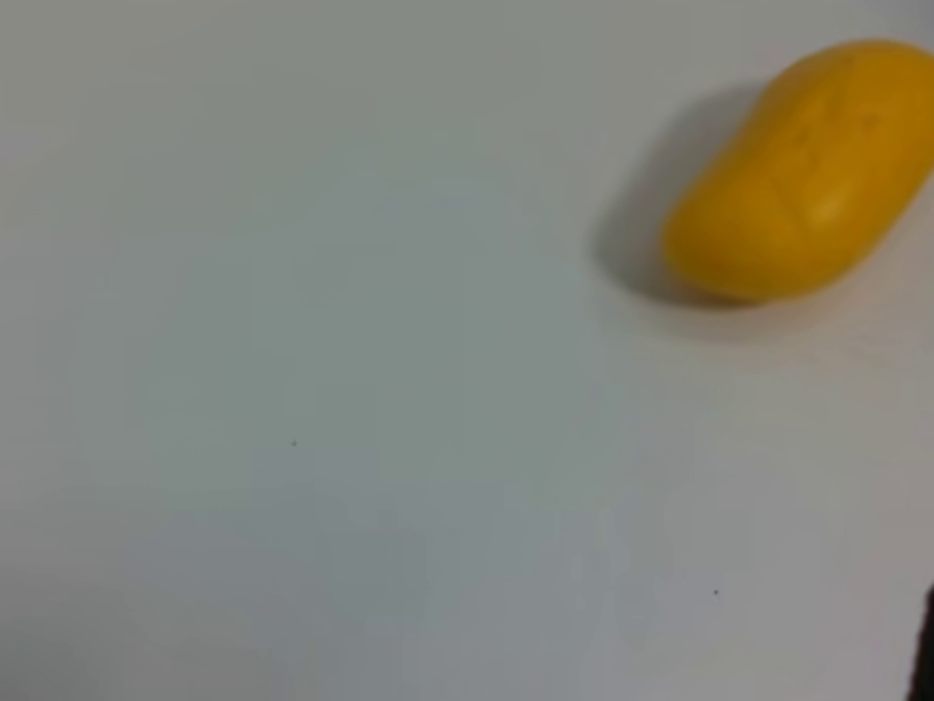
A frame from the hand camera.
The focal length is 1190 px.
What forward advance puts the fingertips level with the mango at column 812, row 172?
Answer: 27.4 cm
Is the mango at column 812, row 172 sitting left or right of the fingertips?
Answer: Right
